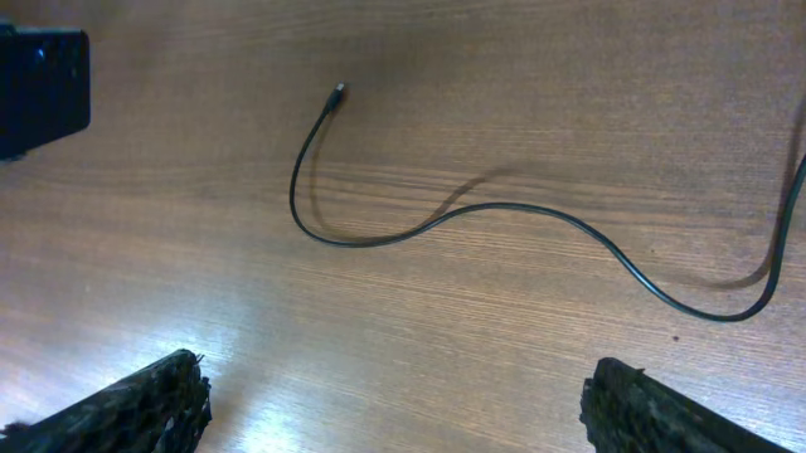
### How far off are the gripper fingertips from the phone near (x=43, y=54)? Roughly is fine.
Around 32 centimetres, I'd say.

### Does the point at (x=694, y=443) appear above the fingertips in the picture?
No.

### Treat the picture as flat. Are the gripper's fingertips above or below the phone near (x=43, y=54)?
In the picture, the gripper's fingertips are below the phone near (x=43, y=54).

